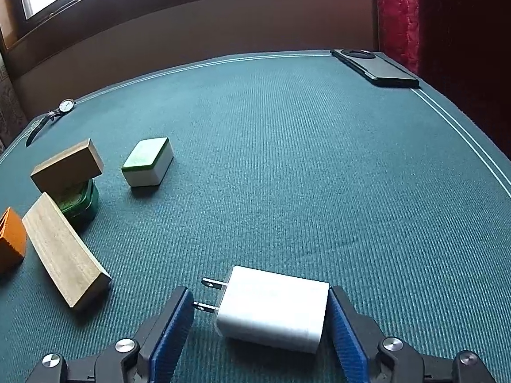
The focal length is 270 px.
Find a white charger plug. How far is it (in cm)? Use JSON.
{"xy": [263, 307], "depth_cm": 10.5}
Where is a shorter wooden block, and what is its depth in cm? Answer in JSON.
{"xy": [78, 163], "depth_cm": 17.0}
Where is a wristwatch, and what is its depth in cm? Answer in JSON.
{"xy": [68, 104], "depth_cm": 38.4}
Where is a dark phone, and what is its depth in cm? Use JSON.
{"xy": [381, 71], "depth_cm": 30.8}
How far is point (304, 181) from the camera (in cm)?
18.4
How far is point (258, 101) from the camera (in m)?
0.27
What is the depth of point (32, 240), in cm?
13.6
